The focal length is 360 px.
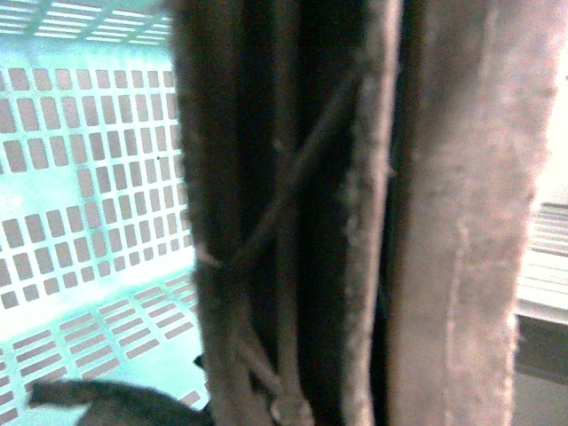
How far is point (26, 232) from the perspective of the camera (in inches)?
9.69

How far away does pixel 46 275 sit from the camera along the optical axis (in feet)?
0.854

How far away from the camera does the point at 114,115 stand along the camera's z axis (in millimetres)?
266

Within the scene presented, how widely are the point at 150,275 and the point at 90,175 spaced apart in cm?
10.0

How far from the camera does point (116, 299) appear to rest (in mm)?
297

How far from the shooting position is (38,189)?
245 mm

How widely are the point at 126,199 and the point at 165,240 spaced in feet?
0.170

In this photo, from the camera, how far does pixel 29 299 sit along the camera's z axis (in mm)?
257

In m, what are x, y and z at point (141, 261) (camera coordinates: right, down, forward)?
(-0.123, 0.037, 0.305)

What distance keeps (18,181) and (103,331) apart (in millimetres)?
124

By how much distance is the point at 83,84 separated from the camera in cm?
24.7

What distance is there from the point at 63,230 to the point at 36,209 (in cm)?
2.3

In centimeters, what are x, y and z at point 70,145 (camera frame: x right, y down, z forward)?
(-15.2, -5.1, 25.1)

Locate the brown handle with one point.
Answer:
(293, 223)

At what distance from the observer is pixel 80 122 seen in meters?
0.251
